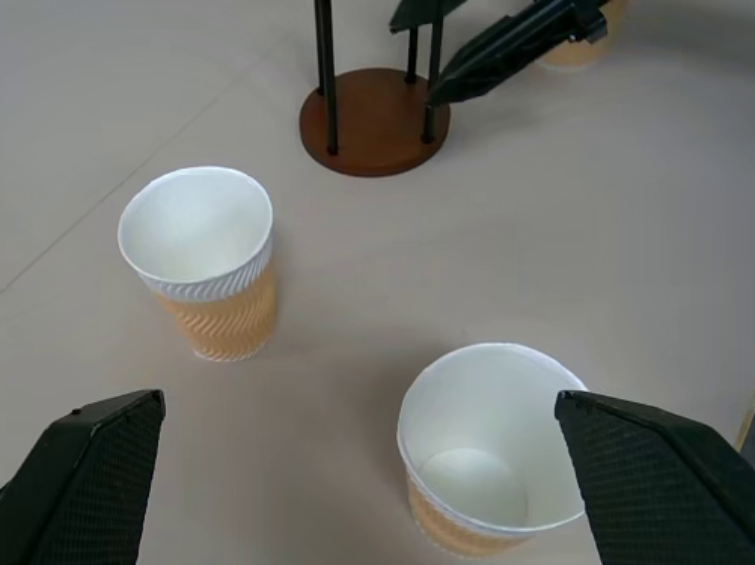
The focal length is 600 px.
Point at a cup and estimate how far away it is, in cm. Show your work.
Position in the image: (196, 229)
Edge pixels: (192, 167), (201, 356)
Span in pixels = sqrt((201 - 192)^2 + (356 - 167)^2) = 189 px
Real span ≈ 9.6 cm
Distance from the camera = focal length * real span / span in pixels = 600 * 9.6 / 189 = 30.5 cm
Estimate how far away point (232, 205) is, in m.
0.300
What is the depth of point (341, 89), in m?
0.439
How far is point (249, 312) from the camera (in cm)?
29.6
